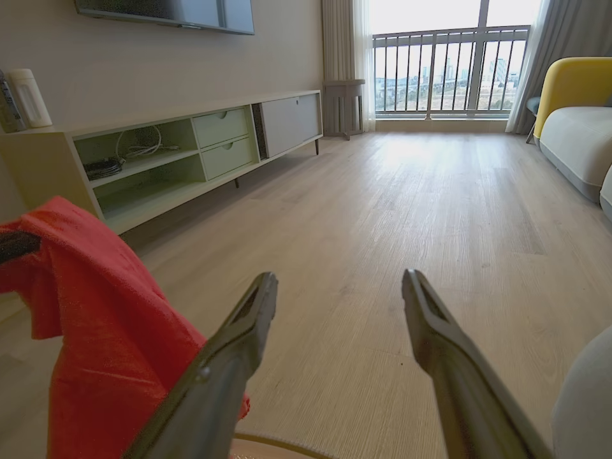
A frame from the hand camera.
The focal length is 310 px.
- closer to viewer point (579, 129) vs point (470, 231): Point (470, 231)
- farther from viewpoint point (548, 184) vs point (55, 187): Point (548, 184)
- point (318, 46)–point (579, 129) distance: 2.58 m
